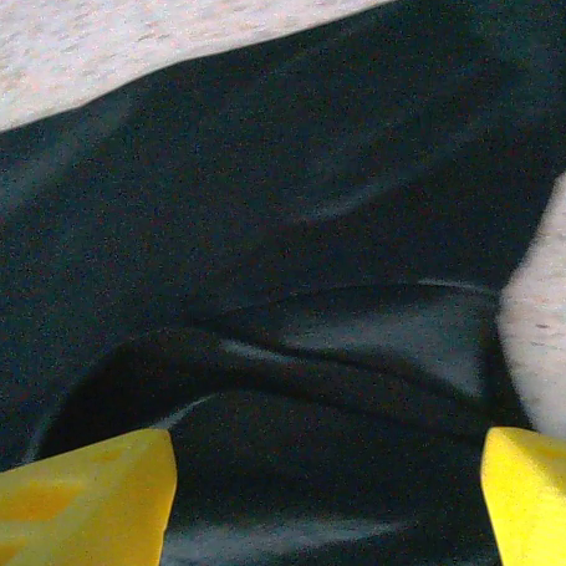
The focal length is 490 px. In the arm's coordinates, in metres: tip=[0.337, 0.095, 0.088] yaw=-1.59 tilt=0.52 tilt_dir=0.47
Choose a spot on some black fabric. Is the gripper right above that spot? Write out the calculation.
Black fabric: at (278, 229)
Where the gripper would land: (380, 378)
Gap right in the image ≈ -0.037 m
Gap up in the image ≈ 0.050 m
Image right, in the arm's axes = (cos(yaw), sin(yaw)) = (cos(-1.59), sin(-1.59)) = (-0.019, -1.000)
Image up, in the arm's axes = (-sin(yaw), cos(yaw)) = (1.000, -0.019)
Move = gap right × image right + gap up × image up = -0.037 × (-0.019, -1.000) + 0.050 × (1.000, -0.019) = (0.051, 0.036) m
Goal = tip + move = (0.337, 0.095) + (0.051, 0.036) = (0.388, 0.131) m
Distance to move = √(0.051² + 0.036²) = 0.062 m
Lined up (within 0.02 m)? 0.062 ≥ 0.02, so no
